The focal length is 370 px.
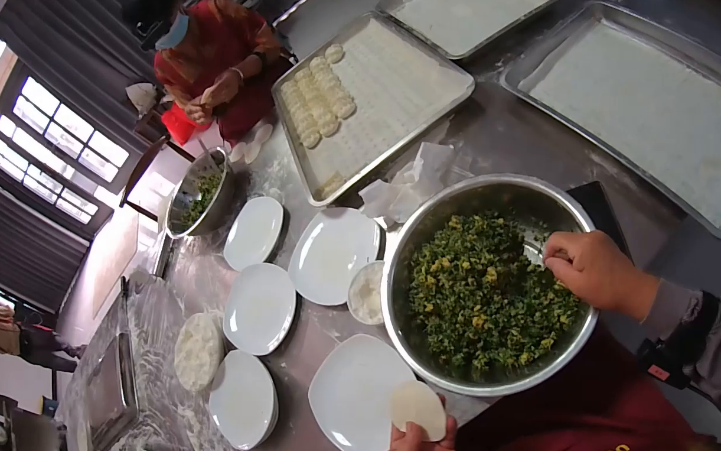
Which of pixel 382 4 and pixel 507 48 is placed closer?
pixel 507 48

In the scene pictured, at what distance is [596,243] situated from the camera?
28.7 centimetres

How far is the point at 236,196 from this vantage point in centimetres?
93.2

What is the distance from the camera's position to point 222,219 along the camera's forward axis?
0.902 metres

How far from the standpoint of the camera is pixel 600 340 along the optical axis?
0.412 m

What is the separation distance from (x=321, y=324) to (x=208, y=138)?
7.674 ft

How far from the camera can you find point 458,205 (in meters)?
0.541

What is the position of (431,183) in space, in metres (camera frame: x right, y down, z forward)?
(0.120, -0.071, 0.602)

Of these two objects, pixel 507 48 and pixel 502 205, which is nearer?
pixel 502 205

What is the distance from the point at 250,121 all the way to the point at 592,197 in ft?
3.104

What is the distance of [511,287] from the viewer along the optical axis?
42.8 centimetres

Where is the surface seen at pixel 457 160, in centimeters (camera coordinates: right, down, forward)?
(16.8, -11.3, 61.2)

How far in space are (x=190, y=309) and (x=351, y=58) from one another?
780 millimetres

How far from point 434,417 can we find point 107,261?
10.420 feet

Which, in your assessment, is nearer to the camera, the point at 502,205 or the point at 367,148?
the point at 502,205

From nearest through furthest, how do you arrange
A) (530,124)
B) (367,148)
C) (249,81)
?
(530,124), (367,148), (249,81)

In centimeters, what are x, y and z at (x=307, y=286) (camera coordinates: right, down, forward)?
(-9.8, 11.0, 65.0)

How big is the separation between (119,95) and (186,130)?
40.64 inches

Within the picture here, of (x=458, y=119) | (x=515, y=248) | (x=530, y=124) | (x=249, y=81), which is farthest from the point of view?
(x=249, y=81)

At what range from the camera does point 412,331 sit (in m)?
0.491

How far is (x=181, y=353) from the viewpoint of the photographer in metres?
0.709

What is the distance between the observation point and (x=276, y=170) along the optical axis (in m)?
0.882

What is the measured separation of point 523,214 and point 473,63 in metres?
0.383
